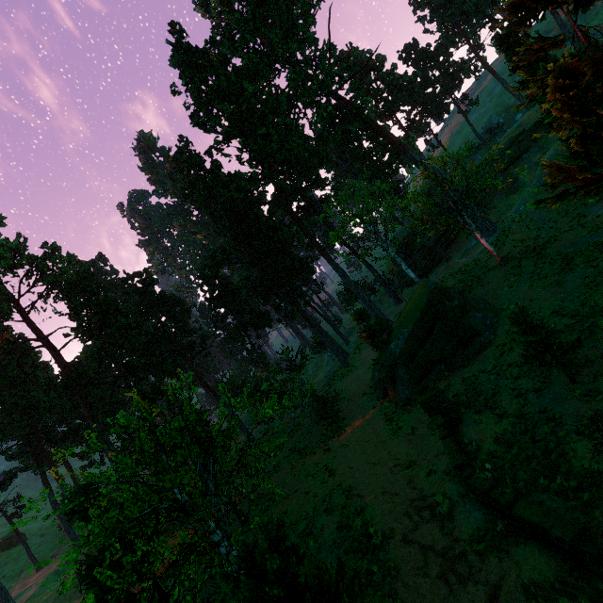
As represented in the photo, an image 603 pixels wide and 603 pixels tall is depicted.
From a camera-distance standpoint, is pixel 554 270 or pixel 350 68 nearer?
pixel 554 270

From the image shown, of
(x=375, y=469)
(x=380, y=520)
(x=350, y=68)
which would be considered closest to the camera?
(x=380, y=520)

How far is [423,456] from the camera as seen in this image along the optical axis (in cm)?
1516

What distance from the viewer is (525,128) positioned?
137 feet

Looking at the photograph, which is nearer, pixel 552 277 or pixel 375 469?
pixel 375 469

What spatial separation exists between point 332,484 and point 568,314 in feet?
52.6

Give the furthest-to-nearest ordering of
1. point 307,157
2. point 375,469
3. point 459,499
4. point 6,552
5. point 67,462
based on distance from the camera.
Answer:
point 6,552 > point 67,462 > point 307,157 > point 375,469 > point 459,499

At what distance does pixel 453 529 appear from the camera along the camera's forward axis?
10.3 meters

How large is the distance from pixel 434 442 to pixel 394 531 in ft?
16.7

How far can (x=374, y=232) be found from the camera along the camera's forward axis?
121ft

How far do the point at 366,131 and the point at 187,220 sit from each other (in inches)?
1940

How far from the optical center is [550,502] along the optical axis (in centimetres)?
879

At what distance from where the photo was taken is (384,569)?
10.6 metres

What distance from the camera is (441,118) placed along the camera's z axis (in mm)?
55812

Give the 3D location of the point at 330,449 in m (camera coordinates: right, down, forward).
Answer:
(2.06, 10.62, 21.58)

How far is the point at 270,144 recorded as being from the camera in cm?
3322

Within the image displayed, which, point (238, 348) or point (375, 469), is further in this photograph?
point (238, 348)

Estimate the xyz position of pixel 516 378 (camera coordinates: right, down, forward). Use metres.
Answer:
(10.39, 3.70, 14.55)

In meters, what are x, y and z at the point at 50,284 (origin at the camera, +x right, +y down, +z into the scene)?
(-33.10, -2.30, 39.75)

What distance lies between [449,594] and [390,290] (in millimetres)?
37342

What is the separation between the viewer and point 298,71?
3145 centimetres

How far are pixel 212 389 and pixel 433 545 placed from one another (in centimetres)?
3525

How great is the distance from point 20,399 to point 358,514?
166 ft
